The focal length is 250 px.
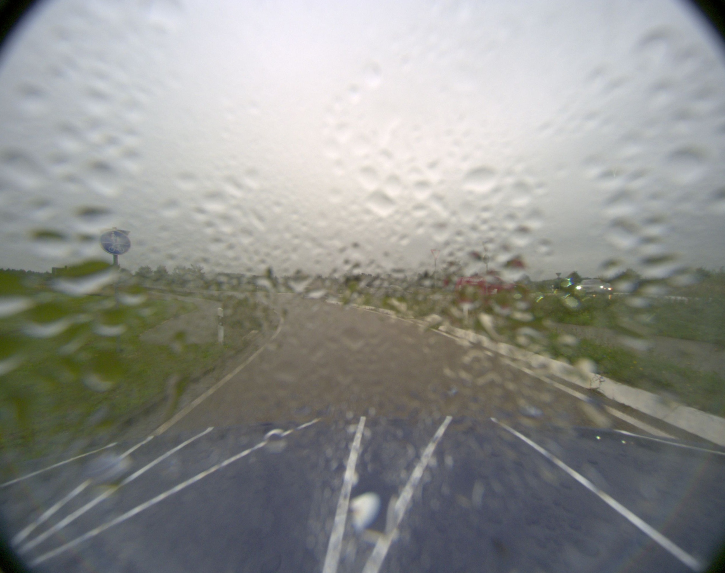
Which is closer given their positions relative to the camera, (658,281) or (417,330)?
(417,330)

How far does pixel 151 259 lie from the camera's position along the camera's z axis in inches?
262

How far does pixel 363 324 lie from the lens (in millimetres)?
10790

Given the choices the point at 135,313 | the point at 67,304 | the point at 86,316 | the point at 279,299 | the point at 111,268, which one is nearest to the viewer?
the point at 86,316

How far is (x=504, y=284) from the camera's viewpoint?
1746 cm

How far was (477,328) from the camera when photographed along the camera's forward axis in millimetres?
7643

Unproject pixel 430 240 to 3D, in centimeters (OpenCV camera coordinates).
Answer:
(327, -239, 1248)

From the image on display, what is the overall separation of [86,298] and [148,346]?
2152 cm

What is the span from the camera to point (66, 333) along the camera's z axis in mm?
8835

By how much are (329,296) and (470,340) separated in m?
23.0

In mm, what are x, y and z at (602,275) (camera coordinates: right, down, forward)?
(56633, -3263, 60460)

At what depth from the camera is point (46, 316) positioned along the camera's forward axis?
455 inches

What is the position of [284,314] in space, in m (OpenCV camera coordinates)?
(-5.10, 1.61, 16.46)

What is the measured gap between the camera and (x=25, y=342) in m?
7.24

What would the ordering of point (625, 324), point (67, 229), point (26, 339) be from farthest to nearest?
point (26, 339)
point (625, 324)
point (67, 229)

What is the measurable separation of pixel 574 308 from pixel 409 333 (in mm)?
5659

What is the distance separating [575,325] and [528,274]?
82446 mm

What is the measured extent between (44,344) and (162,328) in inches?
127

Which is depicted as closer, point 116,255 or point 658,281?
point 116,255

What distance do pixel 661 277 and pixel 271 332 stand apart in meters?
77.4

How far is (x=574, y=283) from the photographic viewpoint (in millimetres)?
63943

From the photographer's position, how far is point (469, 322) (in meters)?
7.97
